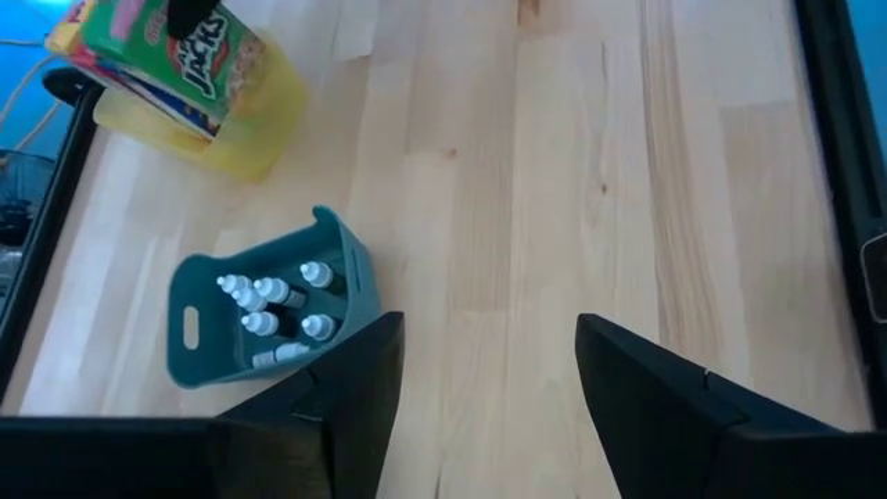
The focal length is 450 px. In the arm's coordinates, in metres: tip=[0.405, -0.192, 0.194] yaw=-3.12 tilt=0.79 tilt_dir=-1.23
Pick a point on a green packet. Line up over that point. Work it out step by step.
Green packet: pixel (204, 67)
Where the gripper would land: (557, 396)
Gap right in the picture: about -0.229 m
Gap up in the picture: about 0.234 m
Picture right, in the arm's axes = (cos(yaw), sin(yaw)) = (cos(-3.12), sin(-3.12)) = (-1.000, -0.022)
Picture up, in the arm's axes = (-sin(yaw), cos(yaw)) = (0.022, -1.000)
Move = gap right * picture right + gap up * picture up = -0.229 * (-1.000, -0.022) + 0.234 * (0.022, -1.000) = (0.234, -0.229) m
Target = tip + move = (0.405, -0.192) + (0.234, -0.229) = (0.639, -0.421) m
Length of the move = sqrt(0.234^2 + (-0.229)^2) = 0.327 m
Lined up to begin with (within 0.02 m)? 0.327 >= 0.02, so no
